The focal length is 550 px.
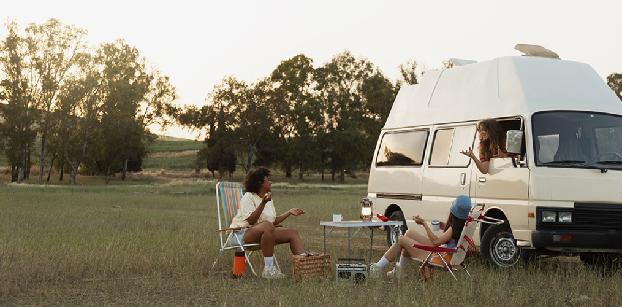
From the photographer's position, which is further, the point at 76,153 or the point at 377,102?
the point at 377,102

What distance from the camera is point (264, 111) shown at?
55.6 meters

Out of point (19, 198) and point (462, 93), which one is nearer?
point (462, 93)

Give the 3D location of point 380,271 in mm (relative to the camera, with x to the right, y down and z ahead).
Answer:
(830, 1415, 6625)

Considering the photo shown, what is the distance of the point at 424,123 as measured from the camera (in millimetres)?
9188

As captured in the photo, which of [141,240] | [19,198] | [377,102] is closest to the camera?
[141,240]

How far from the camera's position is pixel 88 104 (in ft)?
156

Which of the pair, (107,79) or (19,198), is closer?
(19,198)

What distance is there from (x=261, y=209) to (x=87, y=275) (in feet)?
7.38

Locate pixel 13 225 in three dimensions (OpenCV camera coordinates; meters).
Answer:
(-6.47, 1.55, 12.02)

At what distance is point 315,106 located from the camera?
59438 mm

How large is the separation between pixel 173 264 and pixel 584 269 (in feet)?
17.6

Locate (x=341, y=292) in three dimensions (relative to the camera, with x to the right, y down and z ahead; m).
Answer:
(0.31, 1.43, 5.68)

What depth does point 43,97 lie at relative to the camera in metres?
45.8

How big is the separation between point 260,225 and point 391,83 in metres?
56.4

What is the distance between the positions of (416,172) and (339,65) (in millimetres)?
53048

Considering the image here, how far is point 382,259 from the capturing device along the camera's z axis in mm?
6844

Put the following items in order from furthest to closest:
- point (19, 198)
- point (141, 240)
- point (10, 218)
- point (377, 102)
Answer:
point (377, 102) → point (19, 198) → point (10, 218) → point (141, 240)

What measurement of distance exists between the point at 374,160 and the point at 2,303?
663cm

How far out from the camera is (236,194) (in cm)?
816

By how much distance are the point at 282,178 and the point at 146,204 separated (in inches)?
1610

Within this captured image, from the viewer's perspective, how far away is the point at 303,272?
6539 mm

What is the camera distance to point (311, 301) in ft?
17.5
